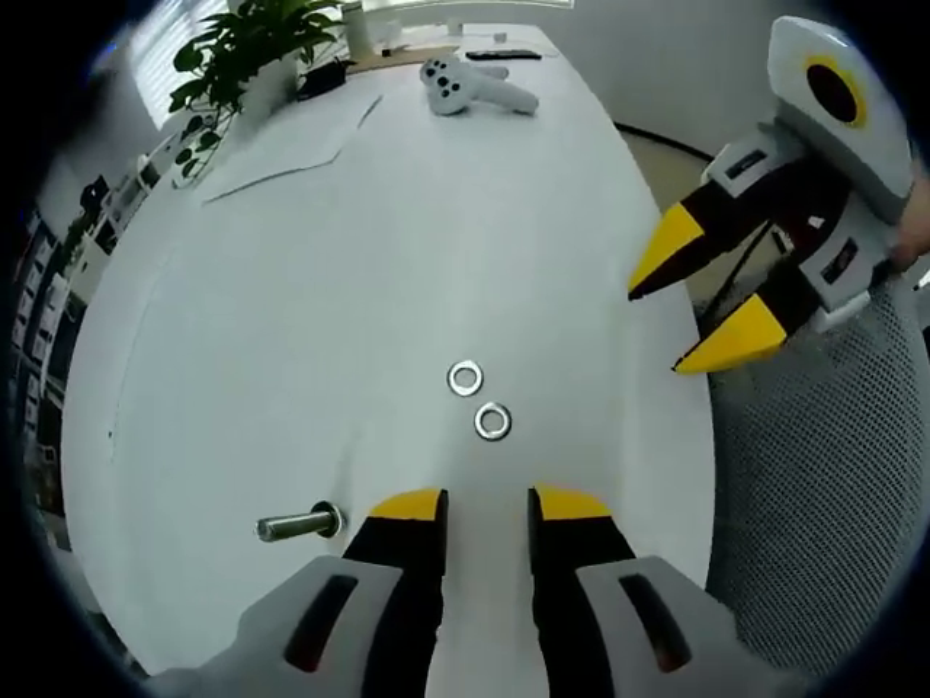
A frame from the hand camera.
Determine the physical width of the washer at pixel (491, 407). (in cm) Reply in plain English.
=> Width-wise, the washer at pixel (491, 407) comes in at 2 centimetres.
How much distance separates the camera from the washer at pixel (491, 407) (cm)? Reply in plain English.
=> The washer at pixel (491, 407) sits 16 centimetres from the camera.
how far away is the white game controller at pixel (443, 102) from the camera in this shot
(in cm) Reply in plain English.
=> Relative to the camera, the white game controller at pixel (443, 102) sits at a depth of 27 centimetres.
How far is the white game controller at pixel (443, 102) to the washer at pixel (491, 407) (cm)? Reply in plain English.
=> Straight-line distance, the white game controller at pixel (443, 102) to the washer at pixel (491, 407): 35 centimetres.
